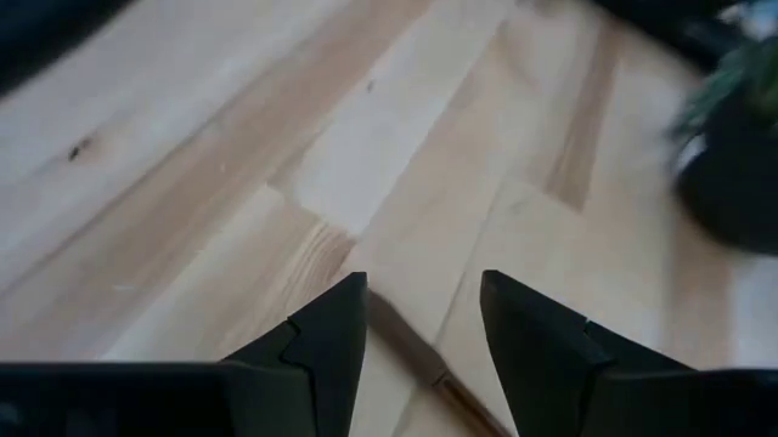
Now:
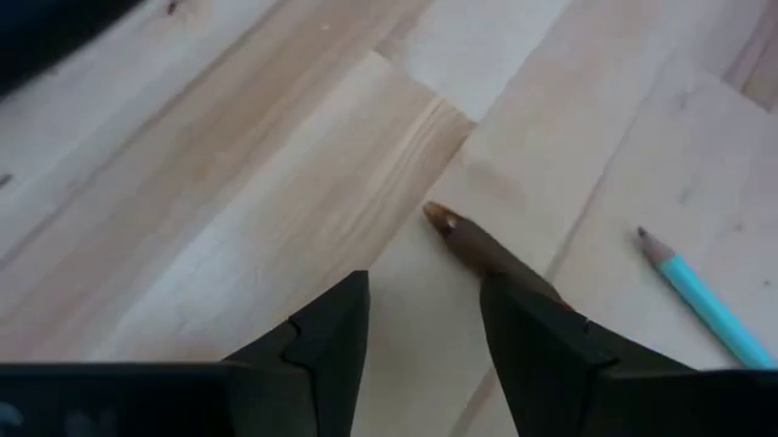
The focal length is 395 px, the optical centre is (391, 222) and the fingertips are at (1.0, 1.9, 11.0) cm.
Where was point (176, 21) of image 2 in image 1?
[78, 166]
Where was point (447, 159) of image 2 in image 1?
[332, 274]
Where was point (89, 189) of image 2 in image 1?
out of view
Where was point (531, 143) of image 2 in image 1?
[403, 253]
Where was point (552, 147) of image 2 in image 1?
[420, 254]
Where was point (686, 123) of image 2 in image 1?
[522, 225]
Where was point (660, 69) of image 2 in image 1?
[498, 186]
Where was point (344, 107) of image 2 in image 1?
[240, 234]
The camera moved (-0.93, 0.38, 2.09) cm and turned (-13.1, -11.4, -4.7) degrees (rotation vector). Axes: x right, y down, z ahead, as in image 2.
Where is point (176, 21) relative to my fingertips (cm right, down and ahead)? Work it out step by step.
Match in image 1: (78, 166)
Lens distortion: small
Without the rotation = (78, 166) rotated by (13.1, 11.4, 4.7) degrees = (184, 61)
Parallax in y = 61 - 21 = 40 px
Pixels from centre = 61 - 222 = -161 px
Depth = (focal length * move down - pixels from centre * move ahead) / parallax = (395 * 0.38 - (-161) * 2.09) / 40 = (150.1 - (-336.49)) / 40 = 486.59 / 40 = 12.2 cm
Right of the camera = (x - centre x) * depth / focal length = (176 - 391) * 12.2 / 395 = -6.6 cm
Down from the camera = (y - centre y) * depth / focal length = (21 - 222) * 12.2 / 395 = -6.2 cm
From the fingertips = (right, down, depth) - fingertips = (-6.6, -6.2, 12.2) - (1.0, 1.9, 11.0) = (-7.6, -8.1, 1.2) cm
Would closing now pinch that exact spot? no
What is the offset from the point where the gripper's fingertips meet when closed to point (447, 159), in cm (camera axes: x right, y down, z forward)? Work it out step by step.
Match in image 1: (332, 274)
Lens distortion: small
Without the rotation = (332, 274) rotated by (13.1, 11.4, 4.7) degrees = (411, 181)
Parallax in x = 411 - 447 = -36 px
Pixels from centre = 411 - 391 = 20 px
Depth = (focal length * move right - pixels from centre * move ahead) / parallax = (395 * (-0.93) - 20 * 2.09) / (-36) = (-367.35 - 41.8) / (-36) = -409.15 / (-36) = 11.4 cm
Right of the camera = (x - centre x) * depth / focal length = (447 - 391) * 11.4 / 395 = 1.6 cm
Down from the camera = (y - centre y) * depth / focal length = (159 - 222) * 11.4 / 395 = -1.8 cm
From the fingertips = (right, down, depth) - fingertips = (1.6, -1.8, 11.4) - (1.0, 1.9, 11.0) = (0.6, -3.7, 0.4) cm
Would closing now pinch that exact spot? no
